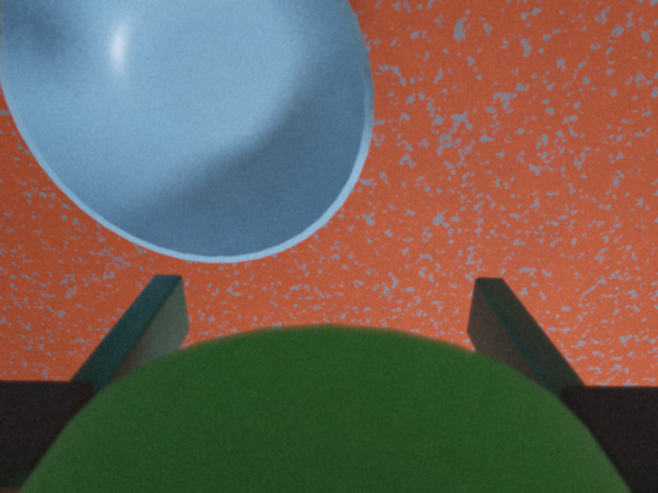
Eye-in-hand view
(1) Is the gap between the fingertips and the bowl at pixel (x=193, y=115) smaller than 20 cm?
Solution: yes
(2) How far ahead, along the approach direction, is the spot at pixel (x=336, y=244) from the gripper fingers? Round it.
Solution: About 10 cm.
(3) what's the forward distance to the spot at pixel (x=450, y=5) from the fingertips along the approach axis
Round it.
Solution: About 8 cm, forward only.
(4) From the fingertips, how would one move along the gripper's axes to arrive at the spot at pixel (x=74, y=188)? Round it.
Solution: 10 cm left, 2 cm up and 6 cm forward from the fingertips.
(5) With a tolerance of 5 cm, is the gripper pointed at the spot at pixel (x=336, y=244)?
Solution: yes
(6) What's the left-right separation from the fingertips to the spot at pixel (x=450, y=5)? Round it.
Solution: 5 cm right, approximately.
